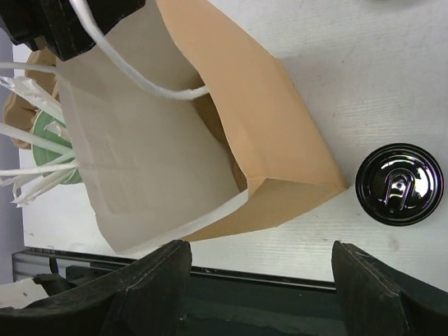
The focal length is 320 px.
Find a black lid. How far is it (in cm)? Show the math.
Pixel: (399, 178)
Endpoints: (356, 184), (443, 184)
Span in the image = 443 - 356 = 87 px
Physical span ~ 8.9 cm
Depth = focal length * physical span / span in the image = 320 * 8.9 / 87 = 32.7 cm
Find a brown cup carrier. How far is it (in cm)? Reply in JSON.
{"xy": [20, 112], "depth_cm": 61.4}
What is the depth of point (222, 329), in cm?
50.8
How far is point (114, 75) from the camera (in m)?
0.293
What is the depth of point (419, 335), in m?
0.063
